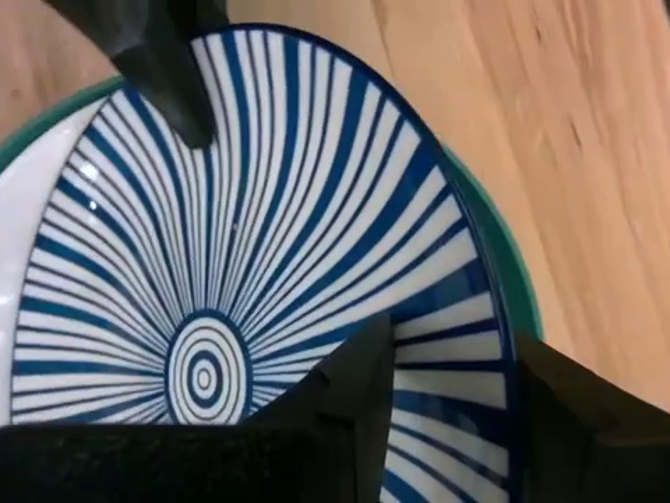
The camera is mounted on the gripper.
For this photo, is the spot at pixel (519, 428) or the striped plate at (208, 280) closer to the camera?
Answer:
The spot at pixel (519, 428) is in front.
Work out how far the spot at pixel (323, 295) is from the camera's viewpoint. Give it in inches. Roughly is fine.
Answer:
Roughly 5 inches.
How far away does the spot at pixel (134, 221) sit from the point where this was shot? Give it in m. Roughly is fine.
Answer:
Its depth is about 0.16 metres.
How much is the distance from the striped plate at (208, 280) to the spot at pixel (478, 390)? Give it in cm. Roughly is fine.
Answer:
It comes to 9 centimetres.
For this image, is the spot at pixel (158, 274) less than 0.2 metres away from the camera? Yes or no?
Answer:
yes
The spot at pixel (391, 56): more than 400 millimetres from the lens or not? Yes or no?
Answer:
no
